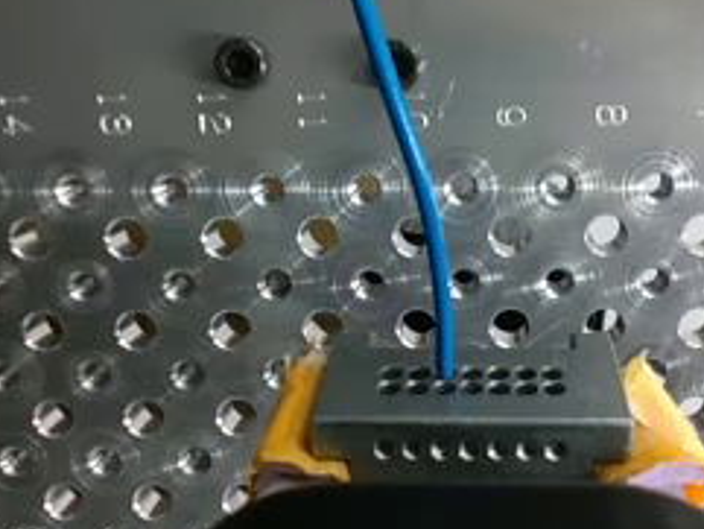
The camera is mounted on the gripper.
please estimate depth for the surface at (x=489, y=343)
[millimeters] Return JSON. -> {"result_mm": 187}
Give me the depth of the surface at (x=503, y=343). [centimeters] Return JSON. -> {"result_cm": 18.7}
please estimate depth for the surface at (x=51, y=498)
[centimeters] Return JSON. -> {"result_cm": 20.8}
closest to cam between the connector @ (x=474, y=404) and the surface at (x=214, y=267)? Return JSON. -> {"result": "connector @ (x=474, y=404)"}
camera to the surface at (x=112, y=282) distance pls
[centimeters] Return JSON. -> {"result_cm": 19.4}
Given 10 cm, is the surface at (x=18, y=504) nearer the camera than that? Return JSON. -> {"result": false}
